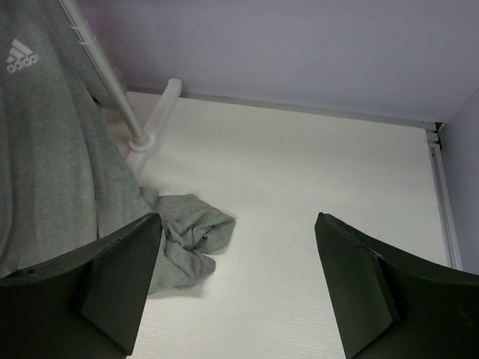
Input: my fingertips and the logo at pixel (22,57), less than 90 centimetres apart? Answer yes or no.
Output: Yes.
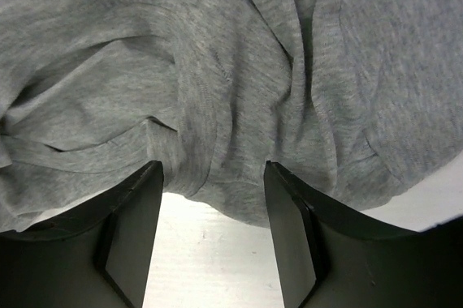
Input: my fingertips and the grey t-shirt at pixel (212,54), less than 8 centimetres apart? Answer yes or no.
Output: Yes.
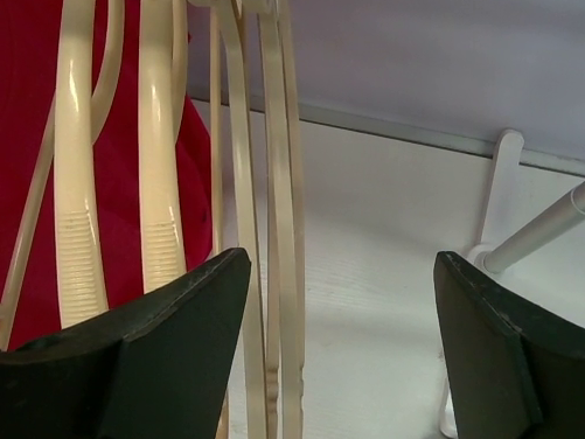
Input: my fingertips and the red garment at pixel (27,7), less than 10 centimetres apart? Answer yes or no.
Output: No.
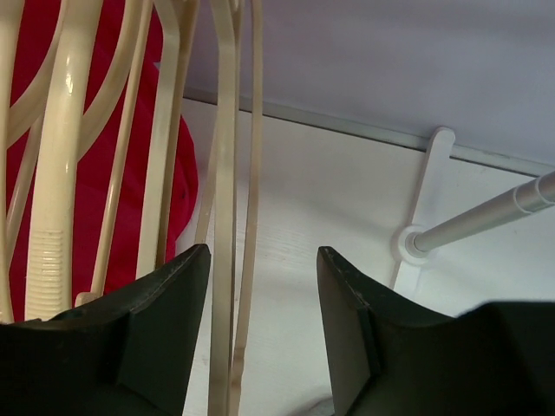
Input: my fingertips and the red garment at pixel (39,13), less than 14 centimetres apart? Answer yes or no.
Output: No.
